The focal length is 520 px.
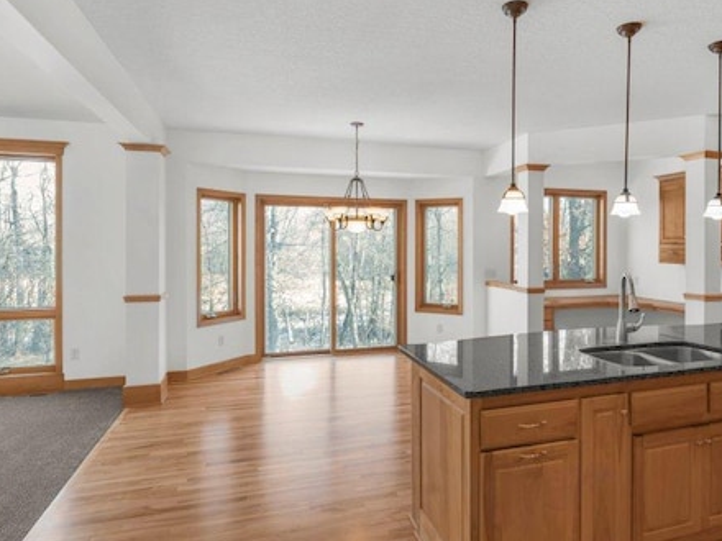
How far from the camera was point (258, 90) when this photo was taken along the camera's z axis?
4.09m

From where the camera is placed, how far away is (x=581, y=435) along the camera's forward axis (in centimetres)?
216

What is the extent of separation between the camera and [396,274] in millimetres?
7095

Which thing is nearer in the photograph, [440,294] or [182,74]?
[182,74]

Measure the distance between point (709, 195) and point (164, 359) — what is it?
545 cm

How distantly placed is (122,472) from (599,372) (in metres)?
3.06

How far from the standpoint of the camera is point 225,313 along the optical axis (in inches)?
250

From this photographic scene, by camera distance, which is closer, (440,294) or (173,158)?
(173,158)

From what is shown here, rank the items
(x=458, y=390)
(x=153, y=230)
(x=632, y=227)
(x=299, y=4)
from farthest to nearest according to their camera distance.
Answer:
1. (x=632, y=227)
2. (x=153, y=230)
3. (x=299, y=4)
4. (x=458, y=390)

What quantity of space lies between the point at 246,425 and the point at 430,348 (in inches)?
89.8

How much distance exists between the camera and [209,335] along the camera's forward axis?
19.8ft

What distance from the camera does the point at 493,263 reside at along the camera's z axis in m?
6.58

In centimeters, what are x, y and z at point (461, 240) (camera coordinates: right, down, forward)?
(134, -40, 673)

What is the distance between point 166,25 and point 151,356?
3.07m

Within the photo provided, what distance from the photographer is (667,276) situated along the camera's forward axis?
619 cm

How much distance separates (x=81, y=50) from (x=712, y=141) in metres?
4.96

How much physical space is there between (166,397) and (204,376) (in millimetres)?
768

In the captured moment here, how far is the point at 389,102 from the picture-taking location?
430cm

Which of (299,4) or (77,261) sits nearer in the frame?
(299,4)

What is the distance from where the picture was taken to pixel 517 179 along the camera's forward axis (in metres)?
5.53

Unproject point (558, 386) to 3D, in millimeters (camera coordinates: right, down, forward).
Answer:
(820, 476, 2093)

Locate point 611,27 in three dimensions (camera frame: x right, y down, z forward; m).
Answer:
(1.37, -1.33, 2.66)

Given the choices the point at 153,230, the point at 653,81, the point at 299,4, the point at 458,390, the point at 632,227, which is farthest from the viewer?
the point at 632,227
